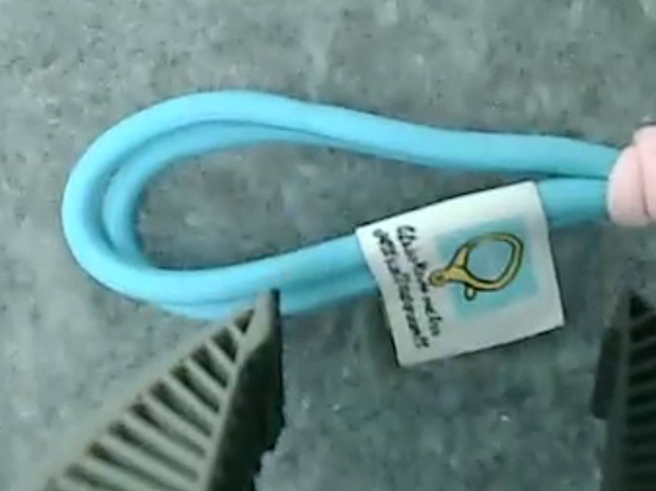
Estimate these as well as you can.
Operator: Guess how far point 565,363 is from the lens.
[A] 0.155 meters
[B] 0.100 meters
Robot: A
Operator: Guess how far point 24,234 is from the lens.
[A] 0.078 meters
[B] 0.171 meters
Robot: B
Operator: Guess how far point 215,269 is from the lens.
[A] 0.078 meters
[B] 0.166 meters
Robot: B
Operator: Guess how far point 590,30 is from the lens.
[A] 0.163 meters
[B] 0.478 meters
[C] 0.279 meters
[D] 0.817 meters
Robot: A
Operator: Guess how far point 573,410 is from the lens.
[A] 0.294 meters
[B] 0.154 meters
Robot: B
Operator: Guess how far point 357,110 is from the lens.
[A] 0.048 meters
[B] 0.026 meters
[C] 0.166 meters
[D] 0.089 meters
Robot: C
